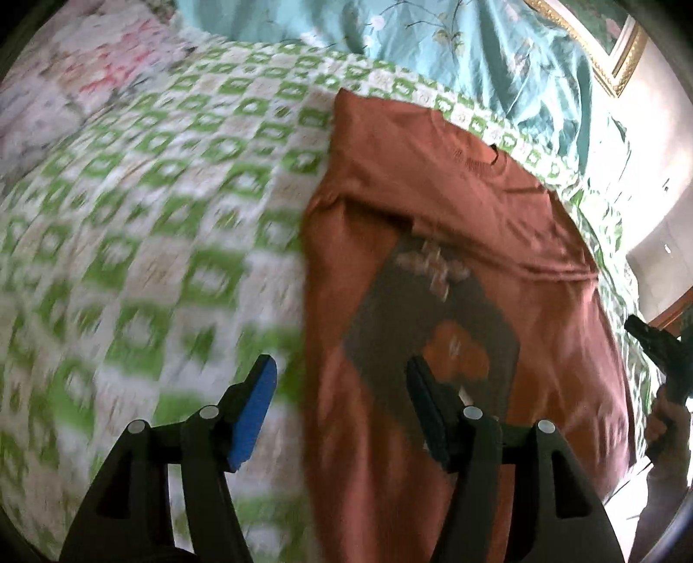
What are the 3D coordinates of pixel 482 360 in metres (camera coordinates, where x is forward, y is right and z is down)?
(0.187, 0.112, 0.054)

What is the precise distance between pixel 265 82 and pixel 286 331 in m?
0.374

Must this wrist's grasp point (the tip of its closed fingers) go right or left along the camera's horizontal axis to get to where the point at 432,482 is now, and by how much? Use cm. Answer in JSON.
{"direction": "right", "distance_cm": 5.5}

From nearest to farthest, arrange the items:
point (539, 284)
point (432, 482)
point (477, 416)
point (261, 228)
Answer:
point (477, 416)
point (432, 482)
point (261, 228)
point (539, 284)

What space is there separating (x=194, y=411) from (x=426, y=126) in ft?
1.429

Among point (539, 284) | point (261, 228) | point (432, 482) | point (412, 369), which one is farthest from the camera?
point (539, 284)

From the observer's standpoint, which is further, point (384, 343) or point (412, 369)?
point (384, 343)

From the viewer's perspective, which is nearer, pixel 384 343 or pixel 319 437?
pixel 319 437

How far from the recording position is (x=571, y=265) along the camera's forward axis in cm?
31.5

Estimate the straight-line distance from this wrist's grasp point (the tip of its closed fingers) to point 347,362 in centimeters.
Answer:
2.2

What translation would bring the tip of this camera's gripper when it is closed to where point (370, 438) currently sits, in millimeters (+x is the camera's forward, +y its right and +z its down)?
(3, 17, 46)

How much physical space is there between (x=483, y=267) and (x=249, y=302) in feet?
0.714

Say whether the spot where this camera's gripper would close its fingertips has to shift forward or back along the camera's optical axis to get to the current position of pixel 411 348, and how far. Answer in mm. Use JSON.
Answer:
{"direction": "forward", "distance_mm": 42}

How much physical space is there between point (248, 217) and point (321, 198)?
2.47 inches

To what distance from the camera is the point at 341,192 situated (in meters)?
0.217

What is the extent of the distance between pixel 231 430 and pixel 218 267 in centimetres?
11.8

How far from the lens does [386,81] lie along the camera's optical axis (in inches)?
14.10

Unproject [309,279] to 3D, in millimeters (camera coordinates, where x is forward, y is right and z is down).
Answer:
(178, -21, -9)

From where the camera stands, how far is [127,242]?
0.471 ft

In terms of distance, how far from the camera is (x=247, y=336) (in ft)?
0.475

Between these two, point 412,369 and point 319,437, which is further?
point 319,437

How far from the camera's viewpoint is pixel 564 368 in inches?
7.82

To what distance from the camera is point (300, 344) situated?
0.503 ft

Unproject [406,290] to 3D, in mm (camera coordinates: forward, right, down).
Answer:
(195, 49, -1)

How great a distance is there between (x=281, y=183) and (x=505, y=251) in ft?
0.858

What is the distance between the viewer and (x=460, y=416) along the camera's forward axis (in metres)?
0.072

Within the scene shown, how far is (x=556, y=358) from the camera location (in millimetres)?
206
